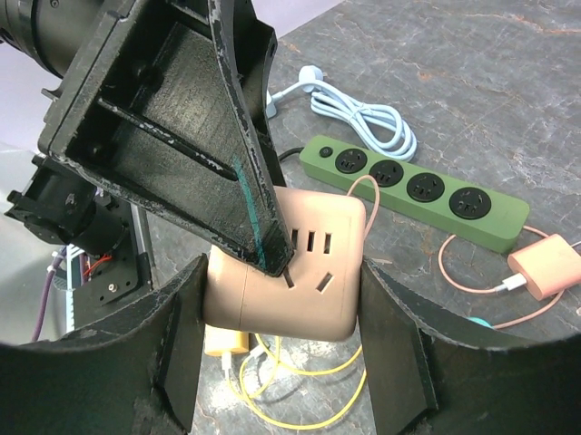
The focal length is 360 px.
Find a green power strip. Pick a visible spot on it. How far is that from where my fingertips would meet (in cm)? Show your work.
Where the fingertips would meet: at (284, 267), depth ≈ 14.9 cm
Green power strip: at (418, 189), depth ≈ 36.2 cm
Ahead = object depth − fingertip depth = 36.2 − 14.9 = 21.3 cm
Right of the fingertips ≈ 13.4 cm
Down from the fingertips ≈ -5.0 cm
Straight-line distance = √(ahead² + right² + down²) = √(21.3² + 13.4² + (-5.0)²) = 25.7 cm
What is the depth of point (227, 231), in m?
0.12
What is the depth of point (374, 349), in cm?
11.7
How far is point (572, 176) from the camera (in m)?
0.35
